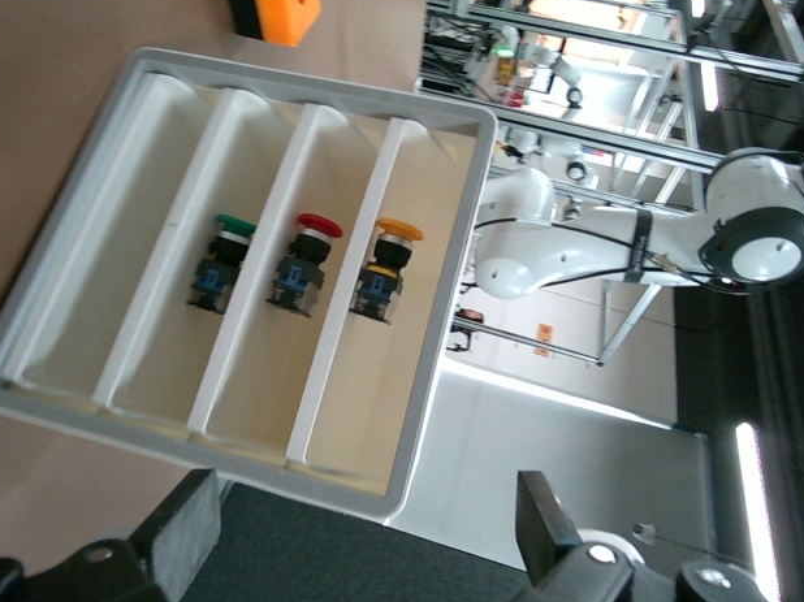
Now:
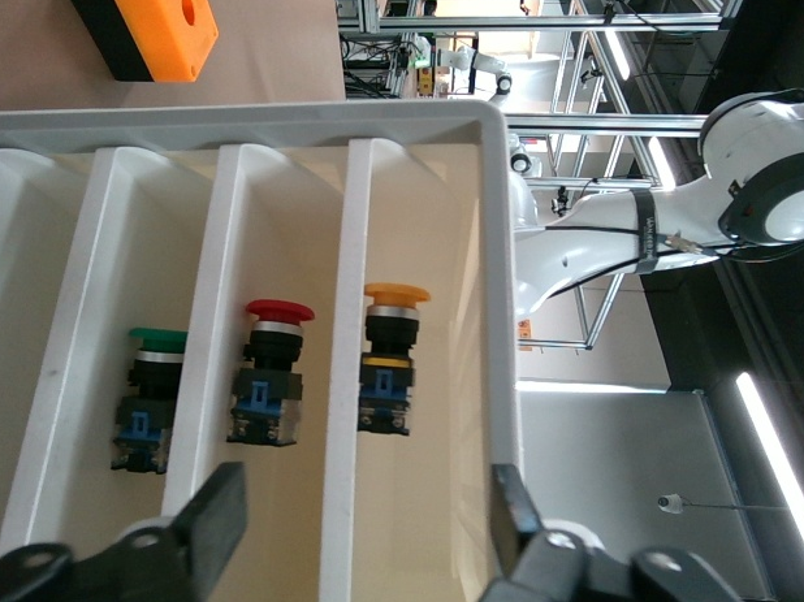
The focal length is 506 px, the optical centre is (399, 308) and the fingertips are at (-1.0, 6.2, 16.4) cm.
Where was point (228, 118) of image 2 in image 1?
[315, 86]
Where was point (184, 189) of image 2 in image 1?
[274, 127]
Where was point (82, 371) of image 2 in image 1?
[186, 232]
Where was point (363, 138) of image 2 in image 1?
[400, 118]
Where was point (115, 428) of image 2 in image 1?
[195, 277]
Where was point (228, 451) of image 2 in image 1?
[267, 310]
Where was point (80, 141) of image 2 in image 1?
[214, 80]
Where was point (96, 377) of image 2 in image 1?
[193, 239]
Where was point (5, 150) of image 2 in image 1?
[164, 76]
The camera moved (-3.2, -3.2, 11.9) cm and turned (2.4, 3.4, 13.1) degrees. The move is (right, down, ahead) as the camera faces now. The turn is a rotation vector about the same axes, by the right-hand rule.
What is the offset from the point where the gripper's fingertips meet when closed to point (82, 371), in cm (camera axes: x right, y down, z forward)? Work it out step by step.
Match in image 1: (186, 232)
Lens distortion: small
Without the rotation = (186, 232) rotated by (-2.4, -3.4, -13.1) degrees = (141, 306)
Disparity in y = 306 − 371 = -65 px
Pixels from centre = 306 − 308 = -2 px
Depth = (focal length × move down − pixels from centre × move ahead) / disparity = (506 × (-3.2) − (-2) × 11.9) / (-65) = (-1619.2 − (-23.8)) / (-65) = -1595.4 / (-65) = 24.5 cm
Right of the camera ≈ -15.5 cm
Down from the camera ≈ 3.1 cm
From the fingertips = (right, down, depth) − fingertips = (-15.5, 3.1, 24.5) − (-1.0, 6.2, 16.4) = (-14.5, -3.1, 8.1) cm
Is that point where the fingertips would close? no
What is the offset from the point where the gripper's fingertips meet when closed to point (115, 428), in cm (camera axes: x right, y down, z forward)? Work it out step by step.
Match in image 1: (195, 277)
Lens distortion: small
Without the rotation = (195, 277) rotated by (-2.4, -3.4, -13.1) degrees = (160, 349)
Disparity in y = 349 − 428 = -79 px
Pixels from centre = 349 − 308 = 41 px
Depth = (focal length × move down − pixels from centre × move ahead) / disparity = (506 × (-3.2) − 41 × 11.9) / (-79) = (-1619.2 − 487.9) / (-79) = -2107.1 / (-79) = 26.7 cm
Right of the camera ≈ -15.2 cm
Down from the camera ≈ 6.4 cm
From the fingertips = (right, down, depth) − fingertips = (-15.2, 6.4, 26.7) − (-1.0, 6.2, 16.4) = (-14.2, 0.2, 10.3) cm
Is that point where the fingertips would close? no
